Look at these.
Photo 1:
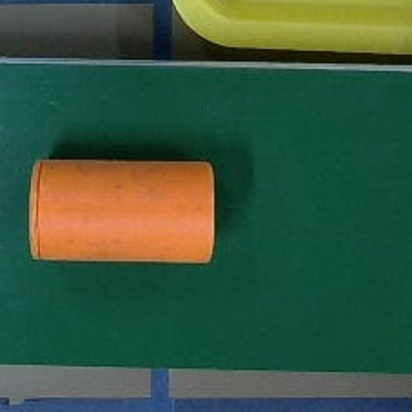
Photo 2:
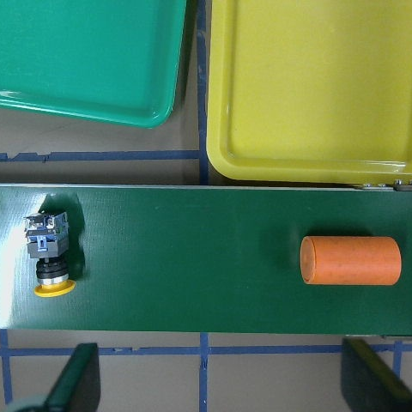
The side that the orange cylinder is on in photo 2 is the right.
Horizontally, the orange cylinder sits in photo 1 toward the left.
